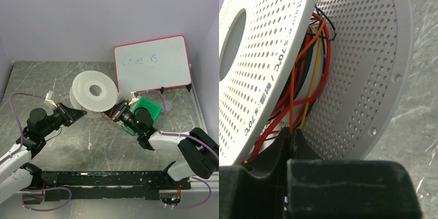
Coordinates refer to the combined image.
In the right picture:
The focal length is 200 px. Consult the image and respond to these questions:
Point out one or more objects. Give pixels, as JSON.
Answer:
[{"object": "orange cable", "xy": [291, 97]}, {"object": "flanges", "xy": [241, 91]}]

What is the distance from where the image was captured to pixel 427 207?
0.860 feet

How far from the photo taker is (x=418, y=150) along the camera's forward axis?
0.996 feet

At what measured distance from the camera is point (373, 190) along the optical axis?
32 mm

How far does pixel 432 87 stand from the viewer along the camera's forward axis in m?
0.32

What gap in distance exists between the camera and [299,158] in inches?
3.35

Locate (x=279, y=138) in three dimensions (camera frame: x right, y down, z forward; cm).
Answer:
(-2.9, 1.7, 11.4)

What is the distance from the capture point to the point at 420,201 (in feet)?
0.89

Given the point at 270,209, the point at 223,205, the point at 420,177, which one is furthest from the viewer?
the point at 420,177

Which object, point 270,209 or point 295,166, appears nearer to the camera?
point 295,166

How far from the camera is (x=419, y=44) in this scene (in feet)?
1.25

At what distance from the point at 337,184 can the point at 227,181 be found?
0.70 inches

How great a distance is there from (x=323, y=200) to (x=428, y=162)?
0.29 meters

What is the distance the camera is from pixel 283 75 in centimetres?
9.4

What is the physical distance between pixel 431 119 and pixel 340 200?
0.31 metres

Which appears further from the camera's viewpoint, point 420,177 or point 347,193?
point 420,177

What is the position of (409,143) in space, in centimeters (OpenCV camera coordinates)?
(12.2, 5.2, 32.0)

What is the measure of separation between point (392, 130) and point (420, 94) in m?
0.07
